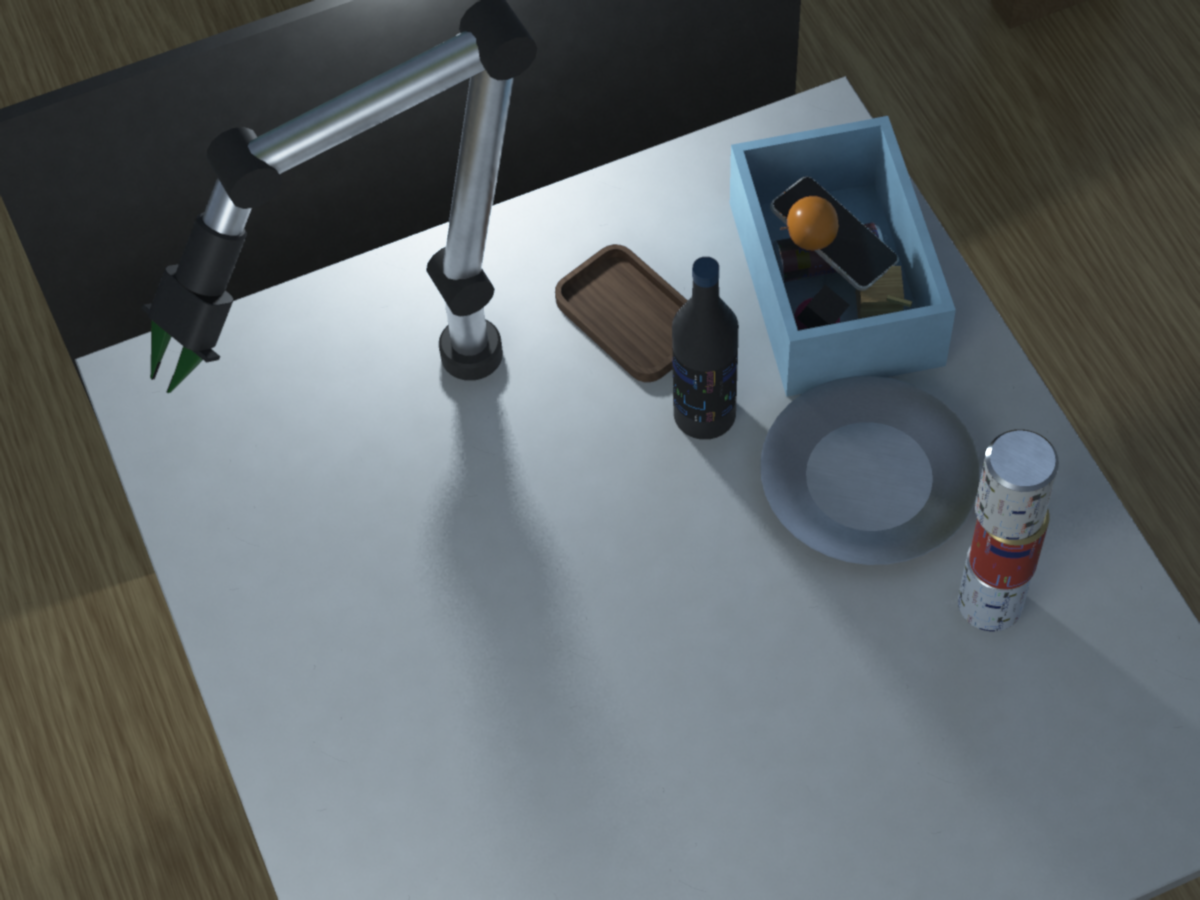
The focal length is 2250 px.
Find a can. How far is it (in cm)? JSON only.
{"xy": [1016, 484], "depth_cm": 227.9}
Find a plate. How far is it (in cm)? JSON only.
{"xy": [870, 470], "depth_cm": 267.0}
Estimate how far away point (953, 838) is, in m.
2.434
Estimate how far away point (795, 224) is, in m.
2.701
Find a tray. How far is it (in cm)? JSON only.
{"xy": [623, 310], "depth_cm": 280.2}
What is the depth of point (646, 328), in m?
2.787
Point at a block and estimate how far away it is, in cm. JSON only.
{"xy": [823, 309], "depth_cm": 268.0}
